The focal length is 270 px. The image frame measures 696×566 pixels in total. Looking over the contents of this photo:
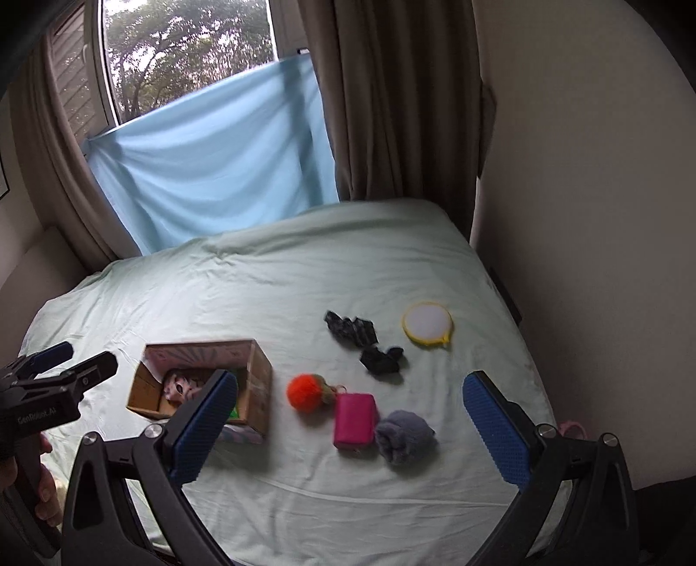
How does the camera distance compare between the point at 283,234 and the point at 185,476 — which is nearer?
the point at 185,476

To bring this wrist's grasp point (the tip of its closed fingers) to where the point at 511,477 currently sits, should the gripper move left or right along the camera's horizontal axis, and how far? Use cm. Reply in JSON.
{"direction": "right", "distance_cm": 5.6}

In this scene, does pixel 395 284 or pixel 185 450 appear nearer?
pixel 185 450

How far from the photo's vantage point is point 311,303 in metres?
0.625

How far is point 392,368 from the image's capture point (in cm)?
46.6

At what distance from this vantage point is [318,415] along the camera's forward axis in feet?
1.438

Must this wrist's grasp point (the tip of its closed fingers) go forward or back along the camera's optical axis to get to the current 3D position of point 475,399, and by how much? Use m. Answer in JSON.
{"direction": "back", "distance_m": 0.028}

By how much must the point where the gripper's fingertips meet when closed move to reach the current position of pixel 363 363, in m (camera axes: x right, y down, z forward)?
(0.028, 0.089, 0.357)

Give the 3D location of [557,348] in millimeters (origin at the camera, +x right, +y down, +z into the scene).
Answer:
(577, 143, 552)

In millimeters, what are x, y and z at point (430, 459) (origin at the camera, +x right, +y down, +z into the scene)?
(132, 259, 353)

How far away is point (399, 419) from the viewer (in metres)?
0.350

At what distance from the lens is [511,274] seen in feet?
2.538

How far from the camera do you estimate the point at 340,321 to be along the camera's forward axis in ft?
1.743

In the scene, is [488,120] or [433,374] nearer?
[433,374]

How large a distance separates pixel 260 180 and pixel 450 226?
0.771m

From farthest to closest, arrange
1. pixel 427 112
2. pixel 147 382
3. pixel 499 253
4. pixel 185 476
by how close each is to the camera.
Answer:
pixel 499 253, pixel 427 112, pixel 147 382, pixel 185 476

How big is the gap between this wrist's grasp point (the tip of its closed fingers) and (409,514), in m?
0.348

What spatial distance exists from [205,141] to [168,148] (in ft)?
0.614

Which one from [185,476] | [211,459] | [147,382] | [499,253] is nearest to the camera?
[185,476]

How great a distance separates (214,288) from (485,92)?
1.056m

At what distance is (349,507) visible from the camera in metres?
0.314

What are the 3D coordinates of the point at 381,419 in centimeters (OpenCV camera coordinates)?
(5.8, 20.9, 41.6)

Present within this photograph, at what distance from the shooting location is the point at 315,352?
1.742 ft

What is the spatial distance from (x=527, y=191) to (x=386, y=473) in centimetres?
78.0

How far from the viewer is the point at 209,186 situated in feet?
3.173

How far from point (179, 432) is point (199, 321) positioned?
2.151ft

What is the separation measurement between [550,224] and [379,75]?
660 millimetres
